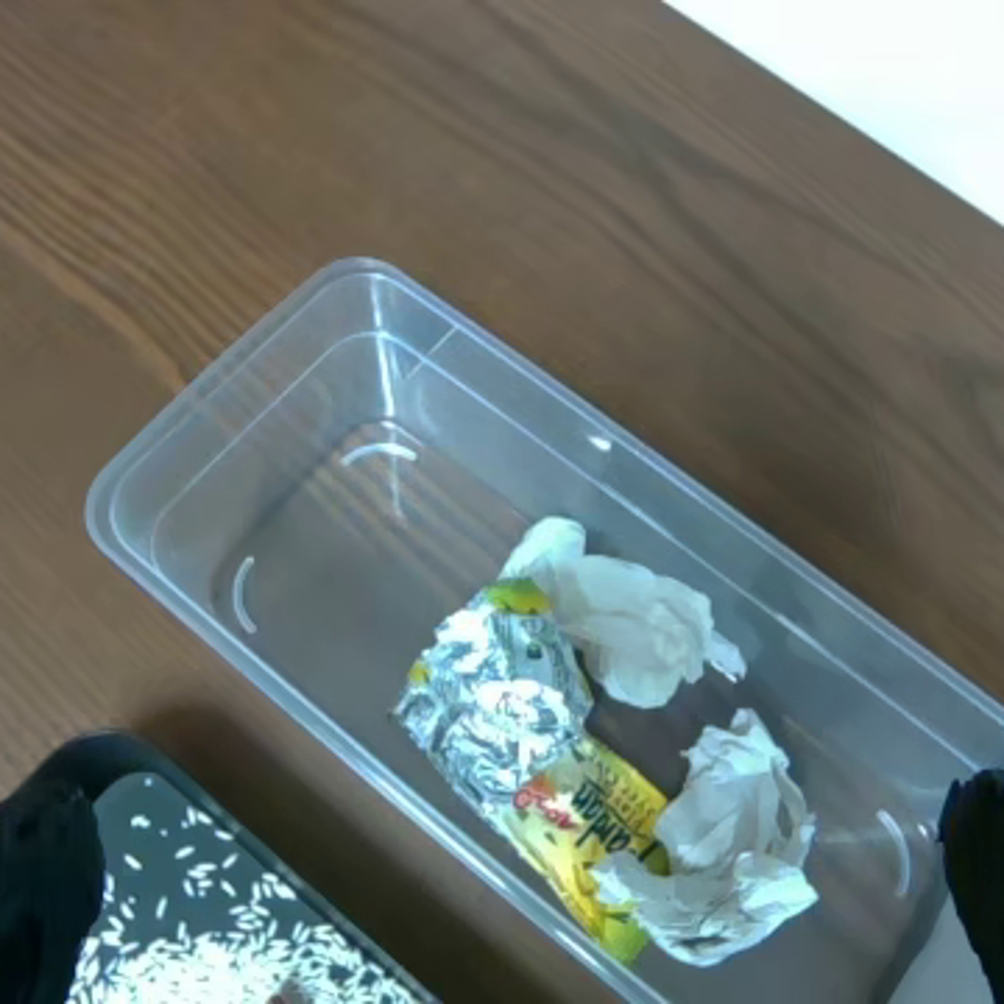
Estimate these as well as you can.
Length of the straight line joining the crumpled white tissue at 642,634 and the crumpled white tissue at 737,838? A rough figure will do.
77 mm
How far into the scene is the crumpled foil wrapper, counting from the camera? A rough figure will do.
313 mm
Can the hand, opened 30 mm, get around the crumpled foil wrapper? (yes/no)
no
